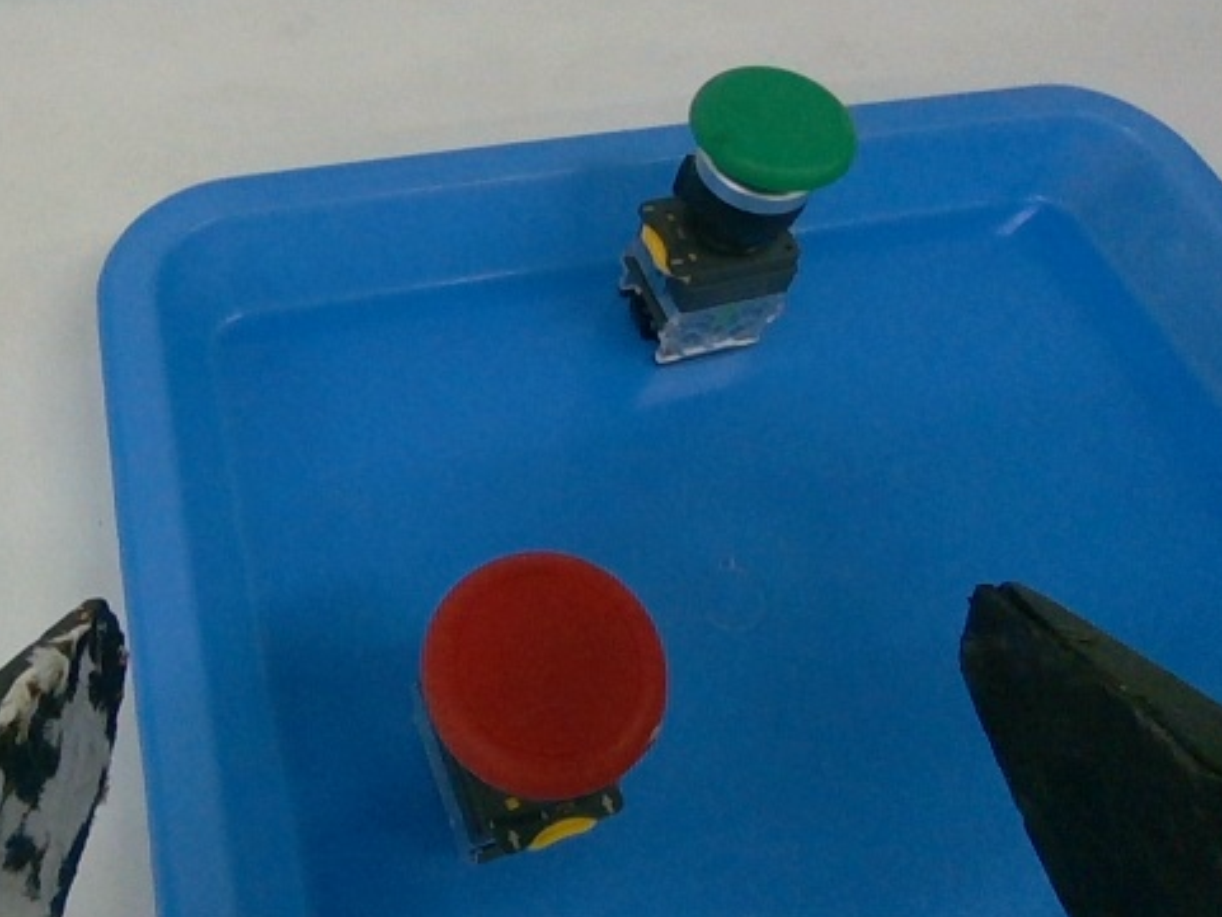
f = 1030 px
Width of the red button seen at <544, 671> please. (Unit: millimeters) 37 mm
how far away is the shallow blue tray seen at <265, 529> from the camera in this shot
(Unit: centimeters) 24.7 cm
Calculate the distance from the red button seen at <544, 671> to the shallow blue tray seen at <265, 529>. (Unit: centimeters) 10.9 cm
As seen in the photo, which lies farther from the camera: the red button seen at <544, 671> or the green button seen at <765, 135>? the green button
